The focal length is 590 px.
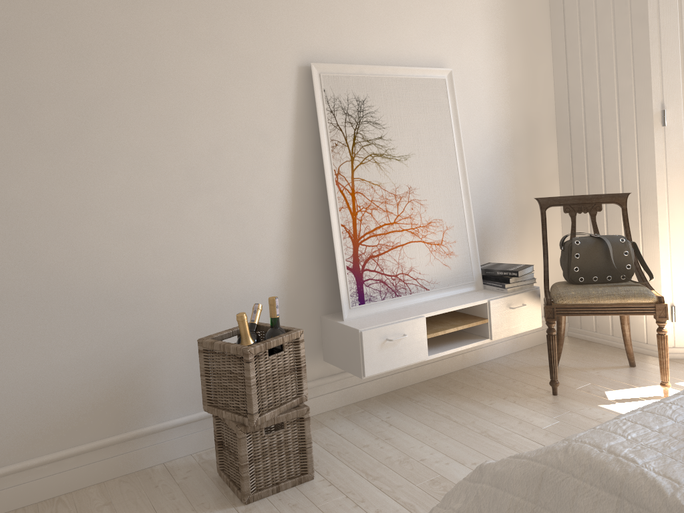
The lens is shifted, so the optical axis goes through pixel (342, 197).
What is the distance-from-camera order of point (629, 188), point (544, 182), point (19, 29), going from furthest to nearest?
point (544, 182) > point (629, 188) > point (19, 29)

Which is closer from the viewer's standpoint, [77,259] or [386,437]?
[77,259]

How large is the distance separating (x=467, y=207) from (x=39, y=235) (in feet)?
6.52

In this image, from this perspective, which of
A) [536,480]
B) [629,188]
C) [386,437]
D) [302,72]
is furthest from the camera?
[629,188]

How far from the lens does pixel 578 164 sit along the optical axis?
348cm

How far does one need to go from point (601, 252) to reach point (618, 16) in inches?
52.3

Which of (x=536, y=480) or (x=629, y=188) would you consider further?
(x=629, y=188)

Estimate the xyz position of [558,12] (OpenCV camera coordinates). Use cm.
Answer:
(129, -110, 351)

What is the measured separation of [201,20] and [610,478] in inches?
83.9

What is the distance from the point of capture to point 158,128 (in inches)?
92.4

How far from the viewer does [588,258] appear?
2803mm

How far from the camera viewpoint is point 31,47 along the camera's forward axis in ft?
6.93

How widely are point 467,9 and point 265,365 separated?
7.22 ft

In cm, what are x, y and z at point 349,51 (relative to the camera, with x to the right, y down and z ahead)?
(3, -70, 281)

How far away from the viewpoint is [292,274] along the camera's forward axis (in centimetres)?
266

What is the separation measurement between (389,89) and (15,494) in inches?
88.4

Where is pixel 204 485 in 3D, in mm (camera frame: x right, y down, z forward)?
(-503, 1051, 2150)

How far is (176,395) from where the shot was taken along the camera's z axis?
7.82 ft

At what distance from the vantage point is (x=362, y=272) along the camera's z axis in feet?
8.84

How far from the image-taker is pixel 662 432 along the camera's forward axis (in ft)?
4.09

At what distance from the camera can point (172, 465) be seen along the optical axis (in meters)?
2.32

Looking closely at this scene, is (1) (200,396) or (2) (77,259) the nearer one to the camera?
(2) (77,259)

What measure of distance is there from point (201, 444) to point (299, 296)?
28.7 inches
